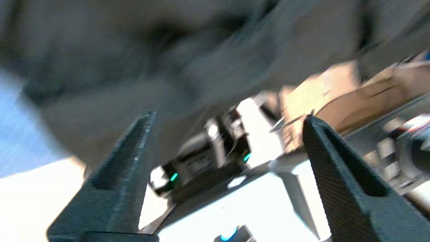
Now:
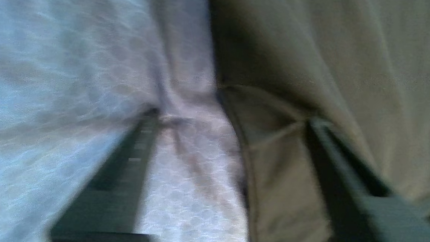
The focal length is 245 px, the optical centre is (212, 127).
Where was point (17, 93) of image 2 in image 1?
out of view
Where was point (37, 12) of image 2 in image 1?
out of view
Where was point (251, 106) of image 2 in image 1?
out of view
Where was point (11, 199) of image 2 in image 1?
out of view
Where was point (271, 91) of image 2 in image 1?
out of view
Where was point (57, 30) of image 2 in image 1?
out of view
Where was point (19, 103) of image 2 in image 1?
out of view
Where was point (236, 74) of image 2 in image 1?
out of view
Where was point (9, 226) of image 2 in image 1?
out of view
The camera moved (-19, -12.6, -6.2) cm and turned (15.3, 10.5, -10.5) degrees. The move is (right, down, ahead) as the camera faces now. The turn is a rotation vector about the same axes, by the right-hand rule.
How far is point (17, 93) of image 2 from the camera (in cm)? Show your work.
In image 1: out of view, so can't triangulate
Depth ≈ 8.1 cm
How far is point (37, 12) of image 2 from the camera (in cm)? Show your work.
In image 1: out of view, so can't triangulate
Depth ≈ 7.5 cm
